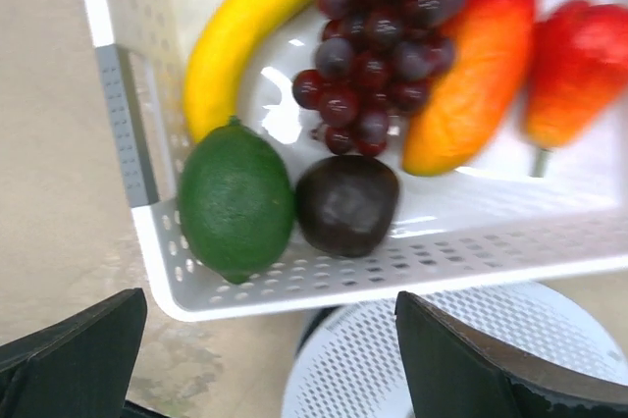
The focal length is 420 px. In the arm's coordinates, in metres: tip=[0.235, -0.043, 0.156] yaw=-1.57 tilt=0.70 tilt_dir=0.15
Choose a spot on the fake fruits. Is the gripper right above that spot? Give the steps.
Fake fruits: pixel (467, 90)
Where the gripper would land: (301, 235)
Offset right in the picture ≈ 0.089 m
Offset up in the picture ≈ 0.087 m
Picture right, in the arm's axes = (cos(yaw), sin(yaw)) = (cos(-1.57), sin(-1.57)) = (0.001, -1.000)
Picture up, in the arm's axes = (-sin(yaw), cos(yaw)) = (1.000, 0.001)
Move = offset right · picture right + offset up · picture up = 0.089 · (0.001, -1.000) + 0.087 · (1.000, 0.001) = (0.087, -0.089) m
Goal = tip + move = (0.235, -0.043) + (0.087, -0.089) = (0.322, -0.132) m
Length of the move = √(0.087² + (-0.089)²) = 0.124 m
Lined up (within 0.02 m)? 0.124 ≥ 0.02, so no
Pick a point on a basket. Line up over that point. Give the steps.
Basket: pixel (457, 271)
Where the gripper would land: (301, 235)
Offset right in the picture ≈ 0.086 m
Offset up in the picture ≈ -0.005 m
Picture right, in the arm's axes = (cos(yaw), sin(yaw)) = (cos(-1.57), sin(-1.57)) = (0.001, -1.000)
Picture up, in the arm's axes = (-sin(yaw), cos(yaw)) = (1.000, 0.001)
Move = offset right · picture right + offset up · picture up = 0.086 · (0.001, -1.000) + (-0.005) · (1.000, 0.001) = (-0.005, -0.086) m
Goal = tip + move = (0.235, -0.043) + (-0.005, -0.086) = (0.230, -0.129) m
Length of the move = √((-0.005)² + (-0.086)²) = 0.086 m
Already lined up (within 0.02 m)? 0.086 ≥ 0.02, so no
